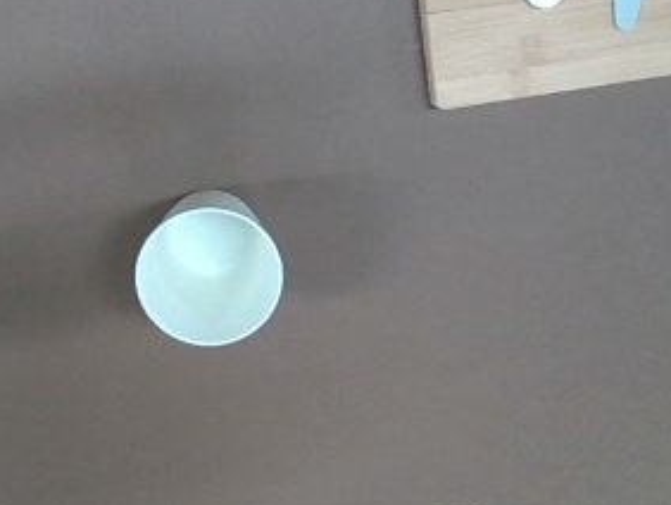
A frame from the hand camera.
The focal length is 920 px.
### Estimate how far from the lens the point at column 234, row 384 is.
about 586 mm

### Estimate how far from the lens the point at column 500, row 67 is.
about 531 mm

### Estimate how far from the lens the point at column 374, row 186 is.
about 559 mm

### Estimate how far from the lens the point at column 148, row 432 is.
about 589 mm

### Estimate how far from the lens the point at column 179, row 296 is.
about 521 mm

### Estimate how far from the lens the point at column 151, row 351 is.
about 573 mm

